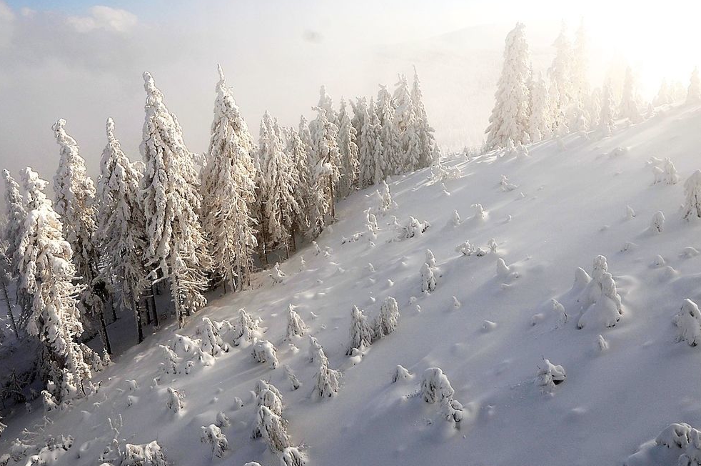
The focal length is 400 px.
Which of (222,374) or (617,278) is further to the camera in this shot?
(222,374)

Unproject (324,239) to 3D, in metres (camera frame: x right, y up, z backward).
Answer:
(-2.06, -0.53, -32.59)

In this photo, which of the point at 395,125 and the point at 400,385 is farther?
the point at 395,125

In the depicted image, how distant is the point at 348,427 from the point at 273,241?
23473 mm

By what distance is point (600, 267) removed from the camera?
9.80 meters

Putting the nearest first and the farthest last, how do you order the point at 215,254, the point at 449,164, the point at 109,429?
the point at 109,429 → the point at 215,254 → the point at 449,164

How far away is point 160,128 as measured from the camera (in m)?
20.9

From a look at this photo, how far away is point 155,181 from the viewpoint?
69.0 feet

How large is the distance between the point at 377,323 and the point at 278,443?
493cm

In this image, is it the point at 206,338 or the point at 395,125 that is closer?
the point at 206,338

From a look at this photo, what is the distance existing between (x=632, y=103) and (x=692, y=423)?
81.6 feet

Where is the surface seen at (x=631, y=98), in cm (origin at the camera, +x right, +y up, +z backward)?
(1824, 873, -2516)

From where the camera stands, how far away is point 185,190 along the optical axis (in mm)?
22123

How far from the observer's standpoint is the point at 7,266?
145 ft

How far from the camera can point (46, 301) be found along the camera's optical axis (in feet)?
62.5

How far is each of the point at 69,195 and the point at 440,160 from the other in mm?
31711

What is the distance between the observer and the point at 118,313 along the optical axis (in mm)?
37132

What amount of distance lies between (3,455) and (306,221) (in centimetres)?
2410

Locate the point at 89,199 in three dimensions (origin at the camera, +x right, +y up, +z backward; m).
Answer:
(-16.08, 2.07, -25.13)

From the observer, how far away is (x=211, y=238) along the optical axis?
27.6 meters

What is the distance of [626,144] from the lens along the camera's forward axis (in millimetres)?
19956

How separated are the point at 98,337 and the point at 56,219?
1717cm

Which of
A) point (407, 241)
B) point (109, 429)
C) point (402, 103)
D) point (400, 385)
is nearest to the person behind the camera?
point (400, 385)
